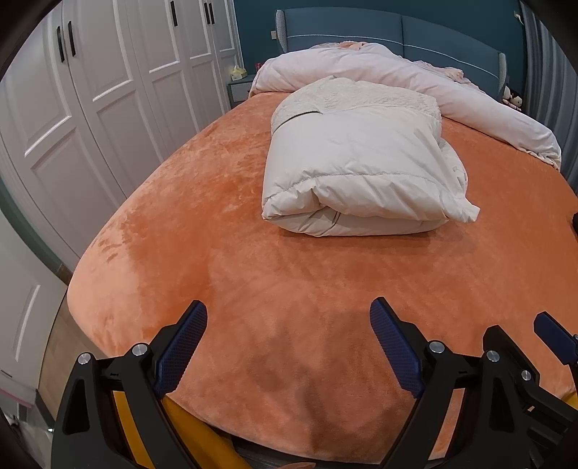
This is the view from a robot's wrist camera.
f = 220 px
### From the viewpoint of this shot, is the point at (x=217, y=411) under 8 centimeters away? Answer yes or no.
No

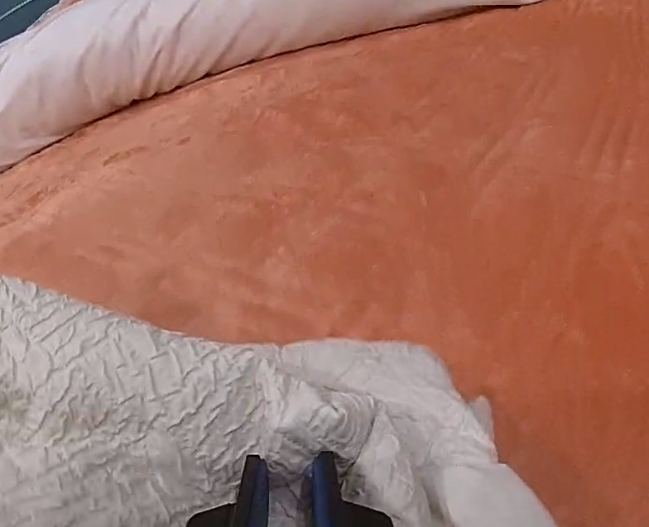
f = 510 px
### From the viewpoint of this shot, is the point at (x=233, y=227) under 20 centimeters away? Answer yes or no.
No

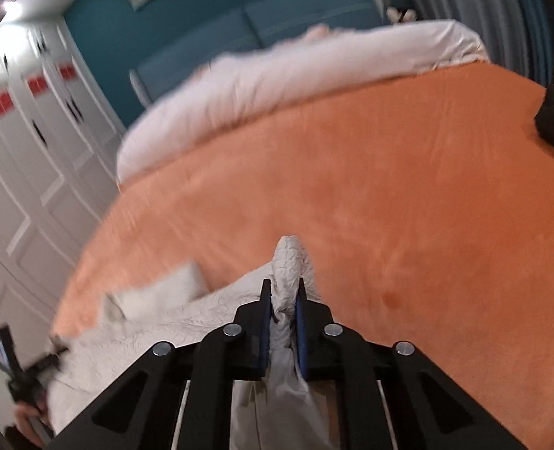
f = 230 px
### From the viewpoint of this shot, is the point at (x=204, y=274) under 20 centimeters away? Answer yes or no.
No

